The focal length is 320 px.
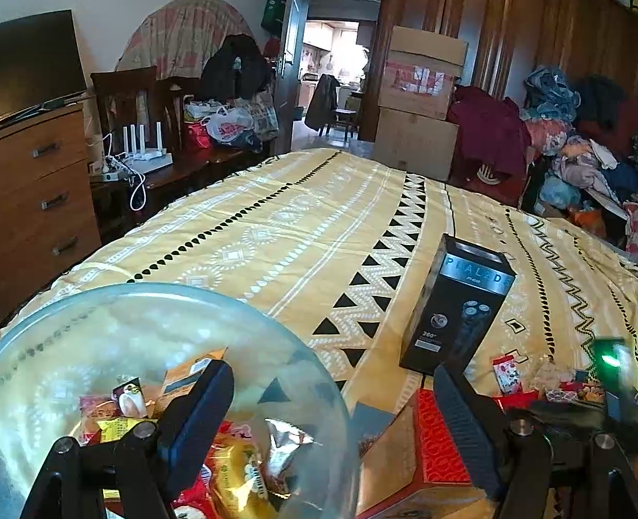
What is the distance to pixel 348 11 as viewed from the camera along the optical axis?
377.6 cm

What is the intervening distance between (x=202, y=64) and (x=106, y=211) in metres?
1.19

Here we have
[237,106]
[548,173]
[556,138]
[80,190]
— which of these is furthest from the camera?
[237,106]

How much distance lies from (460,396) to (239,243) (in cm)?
57.5

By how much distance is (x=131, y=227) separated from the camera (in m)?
1.24

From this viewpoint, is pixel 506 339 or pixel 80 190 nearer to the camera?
pixel 506 339

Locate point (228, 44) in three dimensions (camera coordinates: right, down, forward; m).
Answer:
(-0.632, -1.471, 1.734)

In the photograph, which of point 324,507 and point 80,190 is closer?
point 324,507

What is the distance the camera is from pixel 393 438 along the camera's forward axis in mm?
210

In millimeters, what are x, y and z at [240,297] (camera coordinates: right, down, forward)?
(-126, 59, 491)

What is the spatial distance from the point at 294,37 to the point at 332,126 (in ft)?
8.09

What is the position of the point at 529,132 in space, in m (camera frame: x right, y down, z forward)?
(1.089, -0.696, 1.297)

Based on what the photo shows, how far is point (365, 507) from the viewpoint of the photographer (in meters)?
0.21

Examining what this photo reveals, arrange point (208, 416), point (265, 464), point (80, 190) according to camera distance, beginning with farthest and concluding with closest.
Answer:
point (80, 190) > point (265, 464) > point (208, 416)

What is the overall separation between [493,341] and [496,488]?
516mm

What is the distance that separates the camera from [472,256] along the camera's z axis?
0.35 m

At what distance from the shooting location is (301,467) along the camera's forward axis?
22.1 cm

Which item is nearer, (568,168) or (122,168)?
(122,168)

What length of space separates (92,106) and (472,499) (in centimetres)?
172.5

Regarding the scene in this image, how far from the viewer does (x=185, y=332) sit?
1.215ft

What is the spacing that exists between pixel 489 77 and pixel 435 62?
1.672ft

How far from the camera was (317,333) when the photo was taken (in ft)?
1.48

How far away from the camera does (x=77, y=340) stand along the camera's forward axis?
333mm
